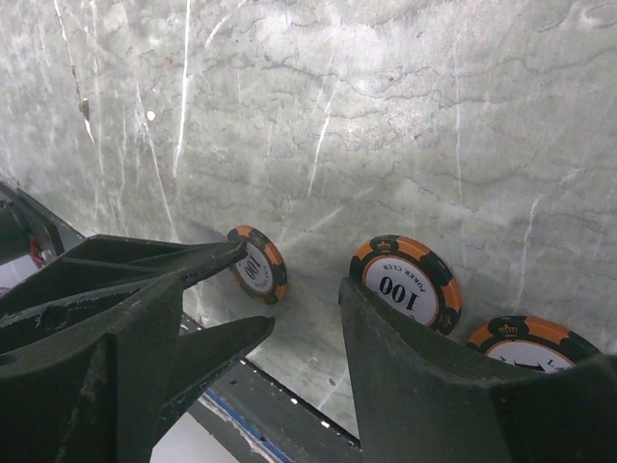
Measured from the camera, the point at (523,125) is 0.101 m away.
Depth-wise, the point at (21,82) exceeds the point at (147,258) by 0.134 m.
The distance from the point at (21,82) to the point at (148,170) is 0.188 m.
